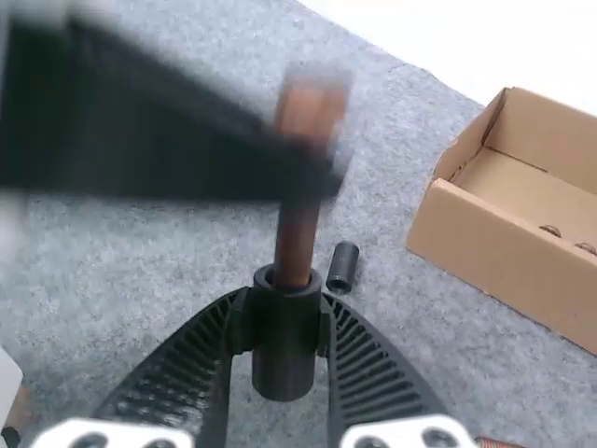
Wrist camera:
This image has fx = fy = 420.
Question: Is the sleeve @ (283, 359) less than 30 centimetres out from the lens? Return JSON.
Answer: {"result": true}

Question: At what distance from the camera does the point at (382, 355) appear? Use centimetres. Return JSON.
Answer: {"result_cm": 9.6}

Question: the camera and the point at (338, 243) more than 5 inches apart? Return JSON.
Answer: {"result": true}

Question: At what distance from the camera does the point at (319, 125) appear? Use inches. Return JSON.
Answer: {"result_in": 3.5}

